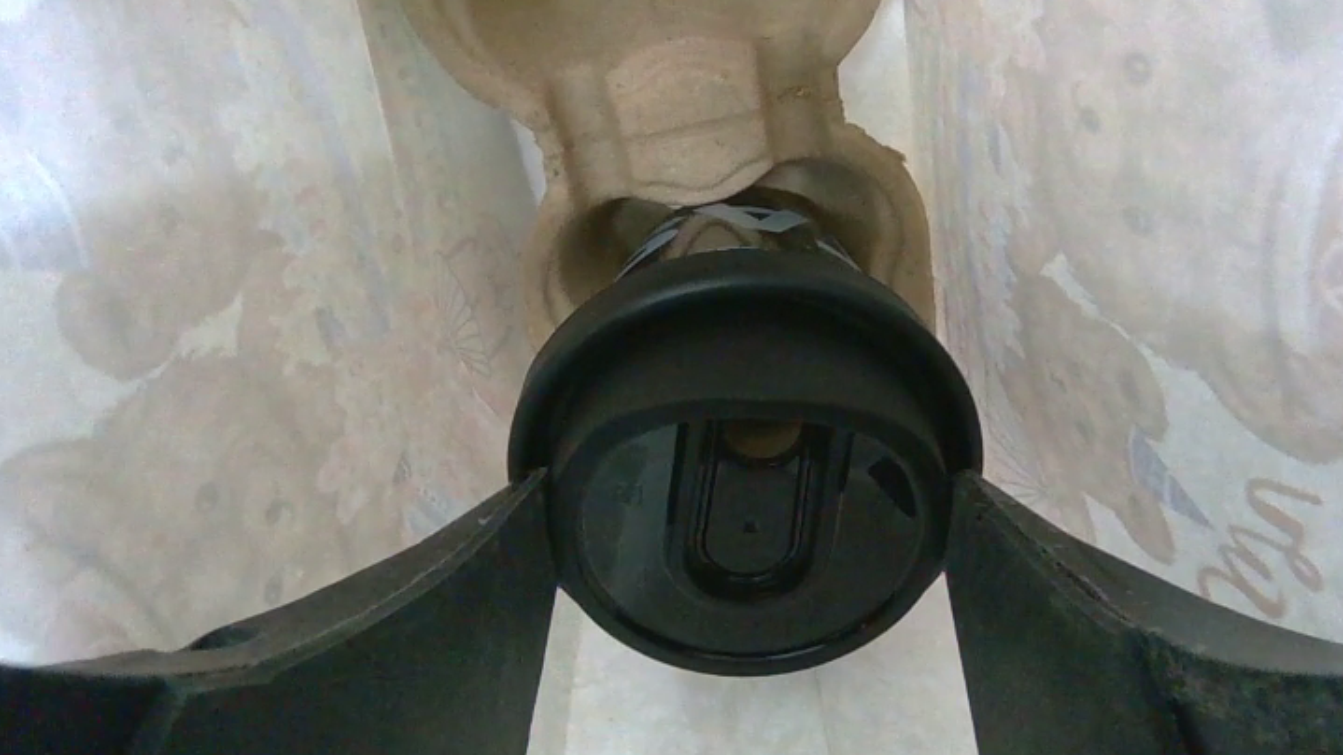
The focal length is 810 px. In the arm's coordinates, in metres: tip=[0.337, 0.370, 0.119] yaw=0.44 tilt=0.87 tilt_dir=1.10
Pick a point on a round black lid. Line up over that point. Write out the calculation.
Round black lid: pixel (738, 333)
Where the gripper would land: (750, 488)
Offset right in the image ≈ -0.003 m
Offset up in the image ≈ 0.031 m
Image right, in the arm's axes = (cos(yaw), sin(yaw)) = (cos(0.44), sin(0.44)) = (0.905, 0.426)
Image up, in the arm's axes = (-sin(yaw), cos(yaw)) = (-0.426, 0.905)
Move = offset right * image right + offset up * image up = -0.003 * (0.905, 0.426) + 0.031 * (-0.426, 0.905) = (-0.016, 0.027) m
Target = tip + move = (0.337, 0.370) + (-0.016, 0.027) = (0.321, 0.397) m
Length of the move = sqrt((-0.016)^2 + 0.027^2) = 0.031 m
Lined up to begin with (within 0.02 m)? 0.031 >= 0.02, so no
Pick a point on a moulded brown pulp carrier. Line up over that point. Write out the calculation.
Moulded brown pulp carrier: pixel (701, 81)
Where the gripper would land: (750, 488)
Offset right in the image ≈ 0.059 m (measured parallel to the ground, though from here the point appears left of the landing spot)
Offset up in the image ≈ 0.068 m
Image right, in the arm's axes = (cos(yaw), sin(yaw)) = (cos(0.44), sin(0.44)) = (0.905, 0.426)
Image up, in the arm's axes = (-sin(yaw), cos(yaw)) = (-0.426, 0.905)
Move = offset right * image right + offset up * image up = 0.059 * (0.905, 0.426) + 0.068 * (-0.426, 0.905) = (0.024, 0.087) m
Target = tip + move = (0.337, 0.370) + (0.024, 0.087) = (0.361, 0.457) m
Length of the move = sqrt(0.024^2 + 0.087^2) = 0.090 m
Lined up to begin with (within 0.02 m)? 0.090 >= 0.02, so no
